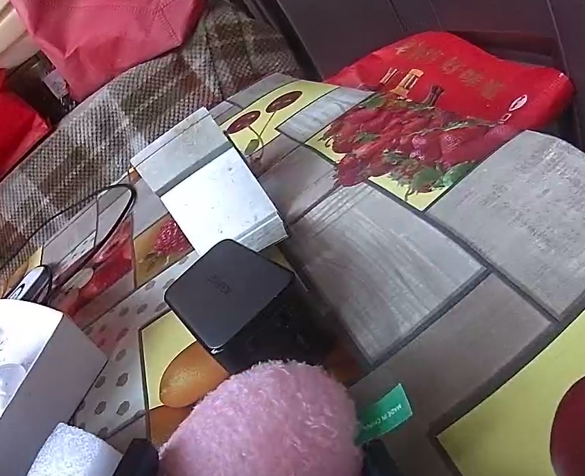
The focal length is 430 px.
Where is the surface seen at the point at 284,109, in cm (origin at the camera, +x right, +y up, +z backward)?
(-0.6, 12.5, -40.4)

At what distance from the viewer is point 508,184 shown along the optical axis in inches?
6.63

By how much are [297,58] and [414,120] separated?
47.7 cm

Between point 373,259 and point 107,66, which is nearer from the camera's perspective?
point 373,259

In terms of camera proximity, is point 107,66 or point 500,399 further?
point 107,66

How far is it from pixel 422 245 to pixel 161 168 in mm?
160

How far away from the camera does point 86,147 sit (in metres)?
0.622

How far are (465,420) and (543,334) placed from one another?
0.038 m

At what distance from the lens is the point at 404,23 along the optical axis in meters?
0.646

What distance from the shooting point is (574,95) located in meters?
0.395

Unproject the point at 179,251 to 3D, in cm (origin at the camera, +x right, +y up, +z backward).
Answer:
(-8.0, -0.8, -29.9)

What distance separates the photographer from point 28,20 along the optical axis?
20.09 inches

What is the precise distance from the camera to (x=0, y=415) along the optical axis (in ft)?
0.558

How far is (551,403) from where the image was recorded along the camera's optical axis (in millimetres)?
100

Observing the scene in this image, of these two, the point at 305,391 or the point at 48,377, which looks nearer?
the point at 305,391

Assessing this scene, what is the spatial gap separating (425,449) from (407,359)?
3.5 cm

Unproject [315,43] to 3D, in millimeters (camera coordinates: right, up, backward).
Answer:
(41, 316, -640)

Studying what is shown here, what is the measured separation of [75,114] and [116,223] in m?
0.315

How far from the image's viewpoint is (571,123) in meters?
0.415

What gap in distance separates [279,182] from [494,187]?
158 millimetres

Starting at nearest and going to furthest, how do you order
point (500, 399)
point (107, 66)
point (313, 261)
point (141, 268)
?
point (500, 399) → point (313, 261) → point (141, 268) → point (107, 66)

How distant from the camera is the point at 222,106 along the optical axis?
1.741 ft

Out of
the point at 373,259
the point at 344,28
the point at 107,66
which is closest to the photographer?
the point at 373,259
